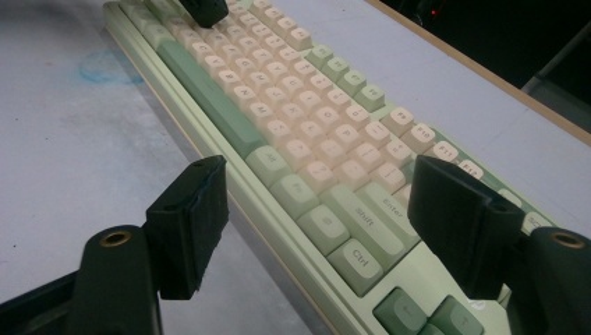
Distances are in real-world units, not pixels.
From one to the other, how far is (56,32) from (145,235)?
261 mm

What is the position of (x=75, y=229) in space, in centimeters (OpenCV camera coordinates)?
(-10.6, 3.0, 14.6)

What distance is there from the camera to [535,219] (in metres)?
0.173

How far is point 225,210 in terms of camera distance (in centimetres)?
10.0

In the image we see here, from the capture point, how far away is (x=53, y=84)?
8.01 inches

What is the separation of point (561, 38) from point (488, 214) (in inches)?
65.72

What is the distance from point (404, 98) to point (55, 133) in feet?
0.953

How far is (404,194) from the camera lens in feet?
0.564

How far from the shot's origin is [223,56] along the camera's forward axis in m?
0.227

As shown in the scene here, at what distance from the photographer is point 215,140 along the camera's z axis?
0.178m

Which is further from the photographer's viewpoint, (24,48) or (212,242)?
(24,48)

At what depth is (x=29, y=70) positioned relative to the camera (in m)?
0.206

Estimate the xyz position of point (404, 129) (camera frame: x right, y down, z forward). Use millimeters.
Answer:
(77, -27, 208)

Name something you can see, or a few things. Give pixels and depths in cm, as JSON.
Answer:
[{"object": "keyboard", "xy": [293, 131], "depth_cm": 19.3}]

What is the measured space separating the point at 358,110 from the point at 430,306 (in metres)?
0.126

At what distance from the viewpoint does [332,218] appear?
5.99 inches

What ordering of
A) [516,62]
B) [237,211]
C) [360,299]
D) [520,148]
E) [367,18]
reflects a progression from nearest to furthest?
[360,299] → [237,211] → [520,148] → [367,18] → [516,62]

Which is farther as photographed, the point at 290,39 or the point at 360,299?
the point at 290,39
